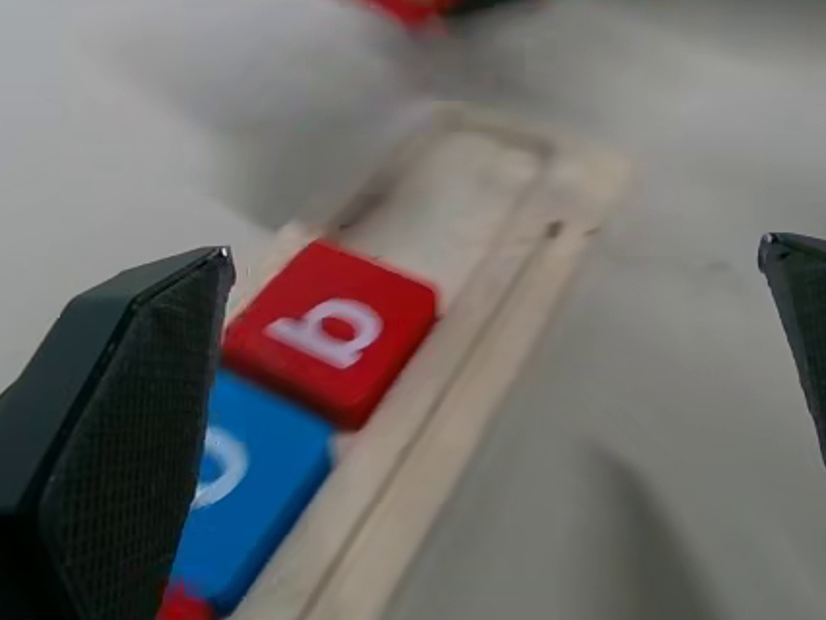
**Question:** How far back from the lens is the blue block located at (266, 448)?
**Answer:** 121 mm

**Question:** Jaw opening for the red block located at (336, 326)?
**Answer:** 32 mm

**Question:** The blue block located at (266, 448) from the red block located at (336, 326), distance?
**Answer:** 27 mm

